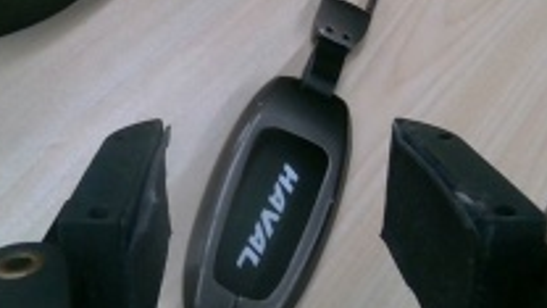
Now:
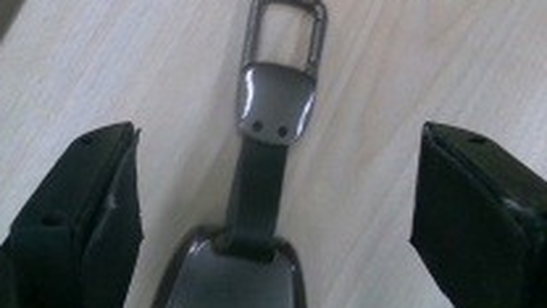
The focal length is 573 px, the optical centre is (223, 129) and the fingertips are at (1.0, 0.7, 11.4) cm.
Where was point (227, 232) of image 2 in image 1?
[301, 81]
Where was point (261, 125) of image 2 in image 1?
[331, 30]
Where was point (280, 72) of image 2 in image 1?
[347, 6]
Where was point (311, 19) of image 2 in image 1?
out of view
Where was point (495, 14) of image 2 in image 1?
[491, 20]
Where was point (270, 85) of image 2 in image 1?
[341, 11]
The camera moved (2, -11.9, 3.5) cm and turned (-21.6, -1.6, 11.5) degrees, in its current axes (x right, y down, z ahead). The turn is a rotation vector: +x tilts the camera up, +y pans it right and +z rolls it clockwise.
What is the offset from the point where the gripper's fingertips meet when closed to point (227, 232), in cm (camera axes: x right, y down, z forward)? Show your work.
In image 1: (301, 81)
Lens distortion: small
Corrected for the turn = (301, 81) rotated by (21.6, 1.6, -11.5) degrees = (292, -174)
Parallax in y = -174 - 232 = -406 px
Pixels from centre = -174 - 129 = -303 px
Depth = (focal length * move down - pixels from centre * move ahead) / parallax = (573 * (-11.9) - (-303) * 3.5) / (-406) = (-6818.7 - (-1060.5)) / (-406) = -5758.2 / (-406) = 14.2 cm
Right of the camera = (x - centre x) * depth / focal length = (227 - 223) * 14.2 / 573 = 0.1 cm
Down from the camera = (y - centre y) * depth / focal length = (232 - 129) * 14.2 / 573 = 2.6 cm
From the fingertips = (right, down, depth) - fingertips = (0.1, 2.6, 14.2) - (1.0, 0.7, 11.4) = (-0.9, 1.9, 2.8) cm
Between the fingers? no
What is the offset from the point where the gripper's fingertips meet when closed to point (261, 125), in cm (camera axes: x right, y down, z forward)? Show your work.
In image 1: (331, 30)
Lens distortion: small
Corrected for the turn = (331, 30) rotated by (21.6, 1.6, -11.5) degrees = (317, -247)
Parallax in y = -247 - 125 = -372 px
Pixels from centre = -247 - 129 = -376 px
Depth = (focal length * move down - pixels from centre * move ahead) / parallax = (573 * (-11.9) - (-376) * 3.5) / (-372) = (-6818.7 - (-1316)) / (-372) = -5502.7 / (-372) = 14.8 cm
Right of the camera = (x - centre x) * depth / focal length = (261 - 223) * 14.8 / 573 = 1.0 cm
Down from the camera = (y - centre y) * depth / focal length = (125 - 129) * 14.8 / 573 = -0.1 cm
From the fingertips = (right, down, depth) - fingertips = (1.0, -0.1, 14.8) - (1.0, 0.7, 11.4) = (0.0, -0.8, 3.4) cm
Between the fingers? no
